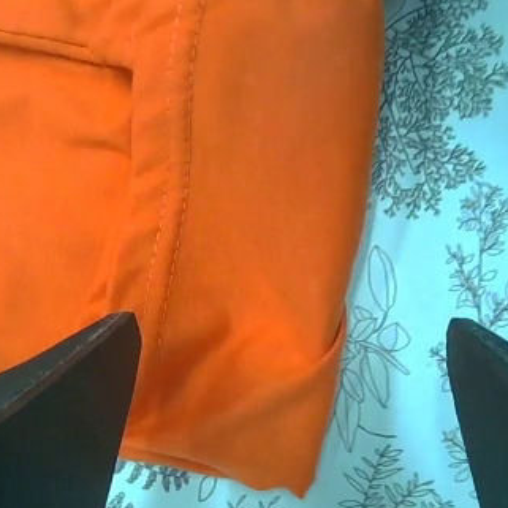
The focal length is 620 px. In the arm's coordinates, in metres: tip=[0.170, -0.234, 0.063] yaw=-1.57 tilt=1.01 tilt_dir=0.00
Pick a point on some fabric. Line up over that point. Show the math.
Fabric: pixel (84, 106)
Spot straight below the gripper: (292, 332)
Gap right in the picture ≈ -0.065 m
Gap up in the picture ≈ 0.069 m
Picture right, in the arm's axes = (cos(yaw), sin(yaw)) = (cos(-1.57), sin(-1.57)) = (0.001, -1.000)
Picture up, in the arm's axes = (-sin(yaw), cos(yaw)) = (1.000, 0.001)
Move = gap right * picture right + gap up * picture up = -0.065 * (0.001, -1.000) + 0.069 * (1.000, 0.001) = (0.069, 0.065) m
Target = tip + move = (0.170, -0.234) + (0.069, 0.065) = (0.239, -0.169) m
Distance to move = sqrt(0.069^2 + 0.065^2) = 0.095 m
Lined up before the move (within 0.02 m)? 0.095 >= 0.02, so no
